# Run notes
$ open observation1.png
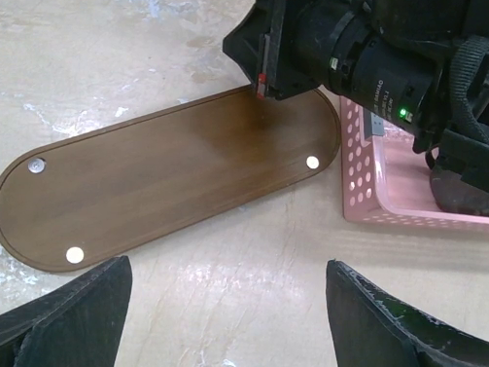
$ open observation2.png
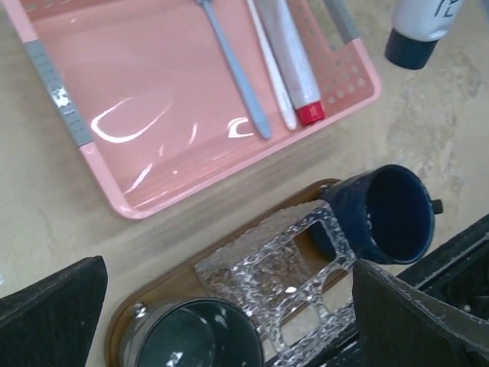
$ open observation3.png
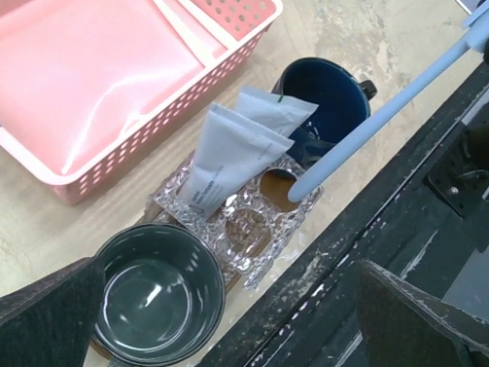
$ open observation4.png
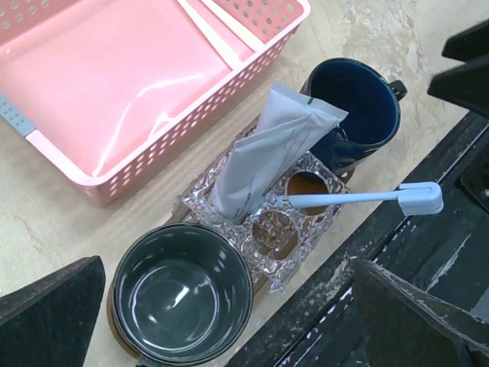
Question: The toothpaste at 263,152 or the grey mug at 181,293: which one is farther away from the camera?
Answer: the grey mug

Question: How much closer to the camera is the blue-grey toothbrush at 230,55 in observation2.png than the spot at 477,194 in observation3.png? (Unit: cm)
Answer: 7.7 centimetres

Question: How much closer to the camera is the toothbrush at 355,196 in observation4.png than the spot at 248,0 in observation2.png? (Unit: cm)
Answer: 16.7 centimetres

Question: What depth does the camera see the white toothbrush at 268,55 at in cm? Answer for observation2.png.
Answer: about 46.7 centimetres

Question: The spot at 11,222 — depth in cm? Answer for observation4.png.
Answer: about 36.2 centimetres

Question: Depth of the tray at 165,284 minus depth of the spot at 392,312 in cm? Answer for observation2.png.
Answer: about 25.4 centimetres

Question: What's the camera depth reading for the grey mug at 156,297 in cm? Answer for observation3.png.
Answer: about 33.9 centimetres

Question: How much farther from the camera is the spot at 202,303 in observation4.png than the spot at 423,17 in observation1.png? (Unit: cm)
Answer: 13.2 centimetres

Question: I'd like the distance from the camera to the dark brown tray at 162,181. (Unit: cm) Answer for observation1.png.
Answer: about 34.9 centimetres

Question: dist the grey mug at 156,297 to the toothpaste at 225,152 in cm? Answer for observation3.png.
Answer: about 15.6 centimetres

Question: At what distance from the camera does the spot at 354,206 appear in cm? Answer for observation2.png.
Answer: about 35.9 centimetres

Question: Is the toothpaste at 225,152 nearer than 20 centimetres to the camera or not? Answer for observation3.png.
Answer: no

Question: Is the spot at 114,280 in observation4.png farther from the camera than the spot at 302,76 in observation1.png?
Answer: no

